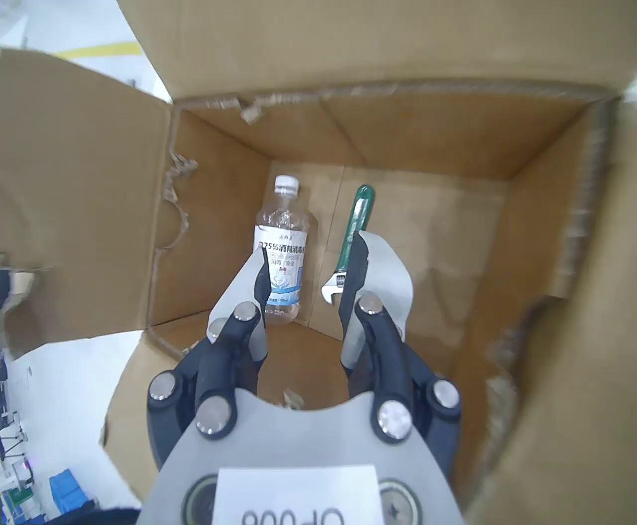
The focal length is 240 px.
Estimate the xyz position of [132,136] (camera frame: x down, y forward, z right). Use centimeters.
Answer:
(-9.7, 19.4, -14.7)

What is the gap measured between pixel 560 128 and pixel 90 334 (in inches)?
15.08

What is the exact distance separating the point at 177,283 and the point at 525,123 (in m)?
0.323

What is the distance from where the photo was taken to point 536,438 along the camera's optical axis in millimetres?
96

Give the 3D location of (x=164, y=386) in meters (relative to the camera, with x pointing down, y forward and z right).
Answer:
(0.039, 0.068, -0.042)

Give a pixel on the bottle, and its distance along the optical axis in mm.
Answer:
(281, 238), 273 mm

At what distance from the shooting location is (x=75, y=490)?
1.906m

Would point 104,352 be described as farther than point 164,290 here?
Yes

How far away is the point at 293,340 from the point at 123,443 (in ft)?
0.613

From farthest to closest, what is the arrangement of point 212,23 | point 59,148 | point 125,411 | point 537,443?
point 125,411 > point 59,148 > point 212,23 > point 537,443

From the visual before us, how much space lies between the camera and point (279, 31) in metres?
0.129

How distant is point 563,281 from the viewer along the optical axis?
0.100 m

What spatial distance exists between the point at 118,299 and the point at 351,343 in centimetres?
23.7

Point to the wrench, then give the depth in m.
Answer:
[355,213], 0.286 m

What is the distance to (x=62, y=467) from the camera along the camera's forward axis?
2.084m

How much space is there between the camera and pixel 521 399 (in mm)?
106

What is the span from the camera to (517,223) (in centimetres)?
17.3

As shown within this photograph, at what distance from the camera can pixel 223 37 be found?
144mm
